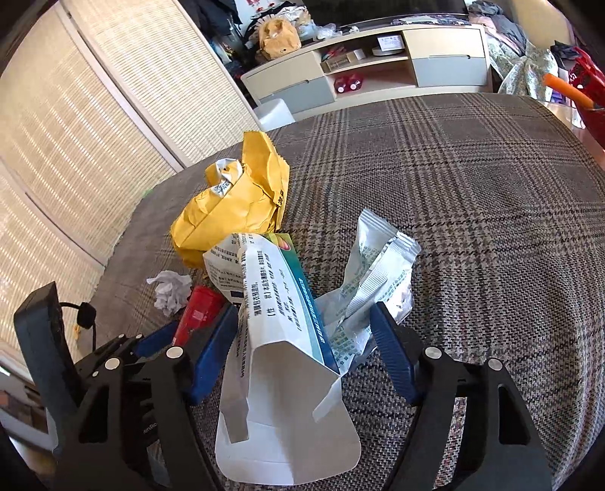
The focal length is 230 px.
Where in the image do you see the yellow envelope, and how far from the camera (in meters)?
[231,212], 0.162 meters

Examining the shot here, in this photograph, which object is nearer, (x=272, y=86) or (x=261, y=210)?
(x=261, y=210)

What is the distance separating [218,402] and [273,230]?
15.4 cm

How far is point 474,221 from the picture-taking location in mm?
141

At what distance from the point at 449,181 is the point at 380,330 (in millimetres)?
154

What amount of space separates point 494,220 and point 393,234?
9.5cm

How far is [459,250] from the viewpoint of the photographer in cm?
13.5

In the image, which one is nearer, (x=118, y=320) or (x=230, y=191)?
(x=230, y=191)

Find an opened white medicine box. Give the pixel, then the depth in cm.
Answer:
[280,332], 8.5 cm

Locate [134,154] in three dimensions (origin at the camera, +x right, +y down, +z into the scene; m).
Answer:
(-0.537, -0.304, 0.559)

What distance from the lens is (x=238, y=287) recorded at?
0.147 meters

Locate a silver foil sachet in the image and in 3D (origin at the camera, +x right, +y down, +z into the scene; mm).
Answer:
(378, 276), at (41, 15, 120)

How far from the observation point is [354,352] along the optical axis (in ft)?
0.394

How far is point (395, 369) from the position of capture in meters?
0.075

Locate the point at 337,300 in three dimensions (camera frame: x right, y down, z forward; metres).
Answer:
(0.020, 0.029, 0.127)

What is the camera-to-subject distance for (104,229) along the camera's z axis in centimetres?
59.5

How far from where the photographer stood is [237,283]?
0.145m

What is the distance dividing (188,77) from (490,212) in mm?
976

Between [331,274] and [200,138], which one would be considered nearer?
[331,274]

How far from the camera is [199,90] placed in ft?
2.237
